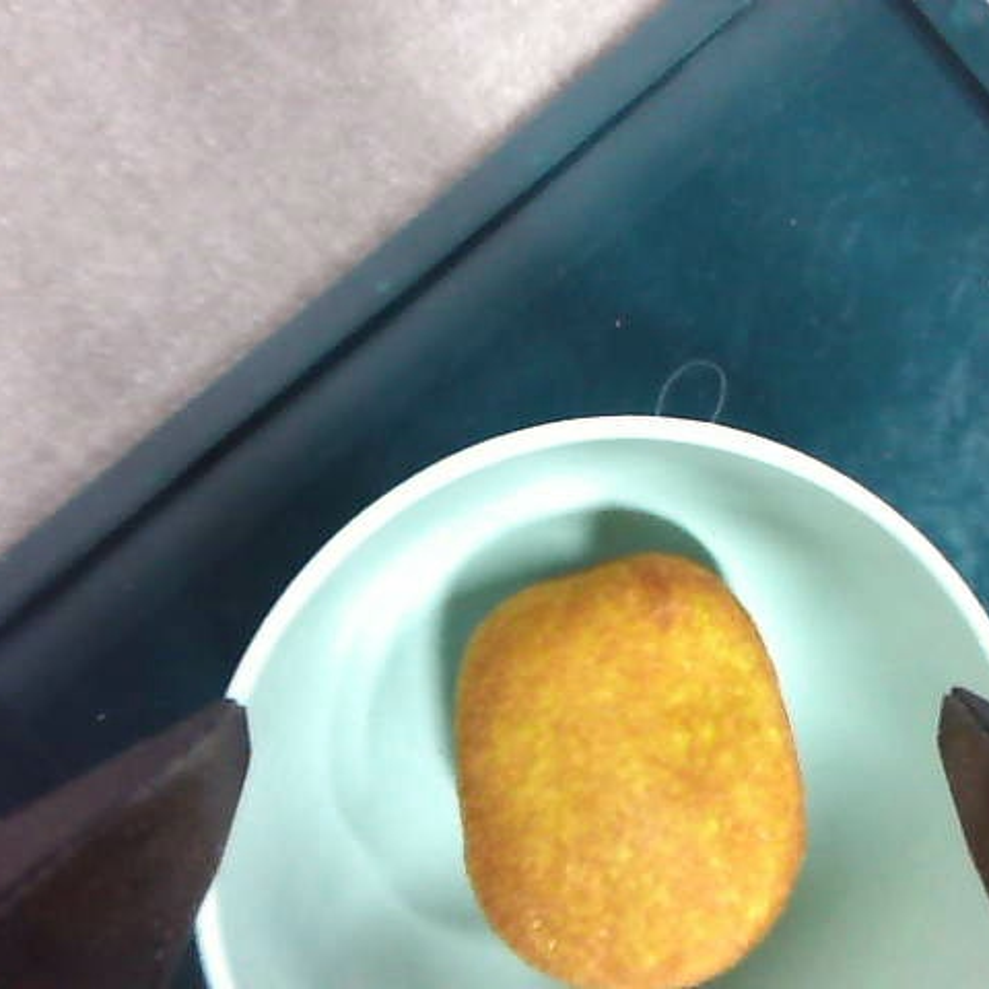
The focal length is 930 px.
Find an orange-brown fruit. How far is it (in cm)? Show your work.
Position in the image: (631, 763)
Opposite edges: (457, 794), (795, 755)
Size in the image = √((795 - 457)² + (794 - 755)²) = 340 px
True size ≈ 5.7 cm
Depth = focal length × true size / size in the image = 930 × 5.7 / 340 = 15.6 cm
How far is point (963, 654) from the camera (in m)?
0.15
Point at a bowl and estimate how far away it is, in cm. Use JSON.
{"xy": [336, 680], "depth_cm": 16.7}
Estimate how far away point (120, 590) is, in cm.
19.0
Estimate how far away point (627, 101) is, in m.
0.20
